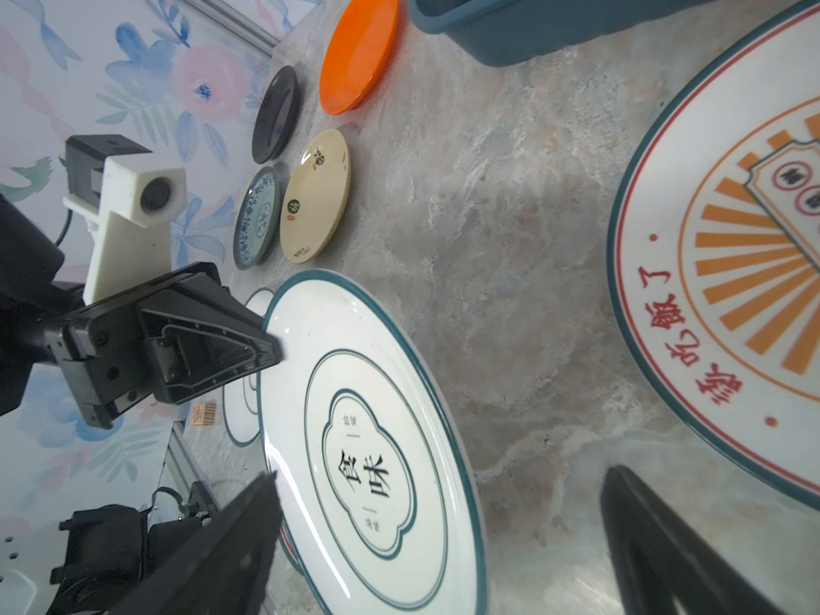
Q1. In image terms, is the needed movement of the yellow plate at (319, 185) to the left or to the right to align it with the gripper?
A1. Right.

Q2. which way should the cream plate at (799, 265) move sideways to be horizontally centered in the image? one word please.
A2. Left.

Q3. Look at the cream plate at (799, 265). Is the yellow plate at (319, 185) closer to the camera than that, or farther?
A3. Farther.

